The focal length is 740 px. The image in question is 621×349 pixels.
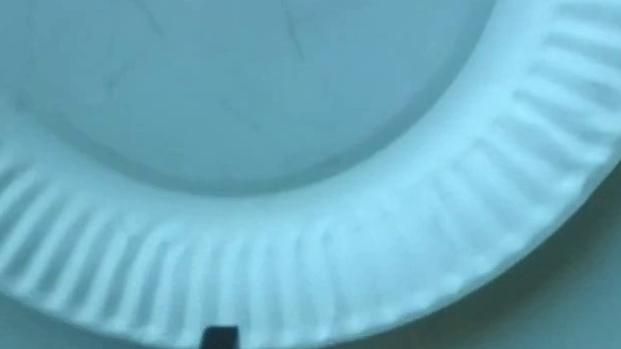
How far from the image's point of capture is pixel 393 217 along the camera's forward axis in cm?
19.4

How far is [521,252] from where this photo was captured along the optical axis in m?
0.183

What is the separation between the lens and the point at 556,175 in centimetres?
18.0

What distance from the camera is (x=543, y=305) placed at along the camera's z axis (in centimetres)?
20.8

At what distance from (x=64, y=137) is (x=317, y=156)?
6.8 cm

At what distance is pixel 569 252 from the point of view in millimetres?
204

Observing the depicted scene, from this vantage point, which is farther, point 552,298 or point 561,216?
point 552,298

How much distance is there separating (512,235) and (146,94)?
100 millimetres

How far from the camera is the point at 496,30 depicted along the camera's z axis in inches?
7.36

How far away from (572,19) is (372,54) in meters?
0.047

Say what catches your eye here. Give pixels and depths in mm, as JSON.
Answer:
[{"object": "plate", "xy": [217, 31], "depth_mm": 192}]

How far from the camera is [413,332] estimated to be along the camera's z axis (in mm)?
213

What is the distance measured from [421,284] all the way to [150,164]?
0.079m

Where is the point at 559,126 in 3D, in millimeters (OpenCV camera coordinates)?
(59, -11, 180)

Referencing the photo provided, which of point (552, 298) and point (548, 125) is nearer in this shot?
point (548, 125)

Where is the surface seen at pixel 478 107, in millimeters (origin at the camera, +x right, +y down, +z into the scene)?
(42, -17, 189)

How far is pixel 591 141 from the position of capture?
177 mm

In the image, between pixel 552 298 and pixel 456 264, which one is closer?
pixel 456 264
